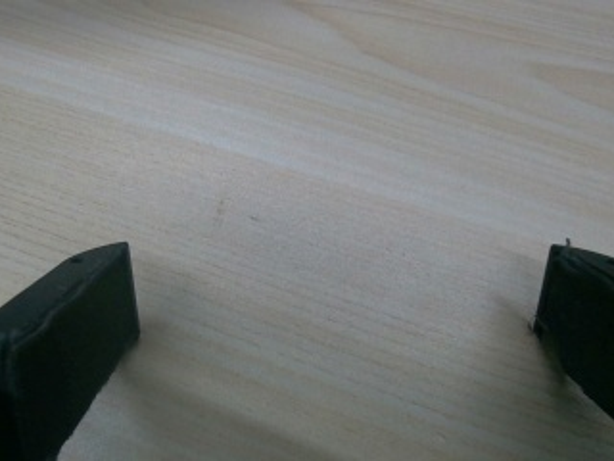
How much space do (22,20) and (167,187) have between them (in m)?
0.096

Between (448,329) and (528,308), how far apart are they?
0.022 meters

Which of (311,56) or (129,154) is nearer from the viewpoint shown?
(129,154)

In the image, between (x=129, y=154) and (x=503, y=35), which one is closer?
(x=129, y=154)

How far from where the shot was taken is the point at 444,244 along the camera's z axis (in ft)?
0.364

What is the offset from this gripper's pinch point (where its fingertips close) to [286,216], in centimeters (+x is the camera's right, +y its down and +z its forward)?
(-1.2, -1.0, 0.1)

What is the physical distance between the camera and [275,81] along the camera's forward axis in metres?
0.136

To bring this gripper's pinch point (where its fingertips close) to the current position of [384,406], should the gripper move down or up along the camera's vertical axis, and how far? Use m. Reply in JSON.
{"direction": "down", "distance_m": 0.032}

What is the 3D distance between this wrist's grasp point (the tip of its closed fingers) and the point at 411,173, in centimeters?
3.4

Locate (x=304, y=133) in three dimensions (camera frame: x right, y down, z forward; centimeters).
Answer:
(-0.1, -3.0, 12.7)

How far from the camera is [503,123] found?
0.429 feet

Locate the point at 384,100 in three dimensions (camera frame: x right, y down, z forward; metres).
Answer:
(0.025, -0.041, 0.134)

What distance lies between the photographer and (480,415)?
9.2cm

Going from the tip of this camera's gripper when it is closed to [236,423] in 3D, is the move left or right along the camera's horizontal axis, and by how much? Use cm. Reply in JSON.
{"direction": "left", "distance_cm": 2.2}

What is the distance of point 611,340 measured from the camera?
7.0 cm

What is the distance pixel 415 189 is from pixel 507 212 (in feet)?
0.085

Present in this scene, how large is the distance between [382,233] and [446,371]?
0.037 meters

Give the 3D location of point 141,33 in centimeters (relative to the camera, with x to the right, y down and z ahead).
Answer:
(-5.9, -7.0, 14.6)

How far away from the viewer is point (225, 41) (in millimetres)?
145

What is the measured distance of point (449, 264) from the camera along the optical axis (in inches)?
4.27

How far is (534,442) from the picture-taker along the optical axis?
3.54 inches

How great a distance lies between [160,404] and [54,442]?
3.2 centimetres

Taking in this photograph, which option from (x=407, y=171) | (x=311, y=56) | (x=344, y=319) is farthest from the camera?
(x=311, y=56)

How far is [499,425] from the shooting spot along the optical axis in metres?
0.091

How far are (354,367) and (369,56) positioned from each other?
10.3cm

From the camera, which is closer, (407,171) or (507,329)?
(507,329)

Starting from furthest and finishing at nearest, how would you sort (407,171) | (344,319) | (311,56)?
1. (311,56)
2. (407,171)
3. (344,319)
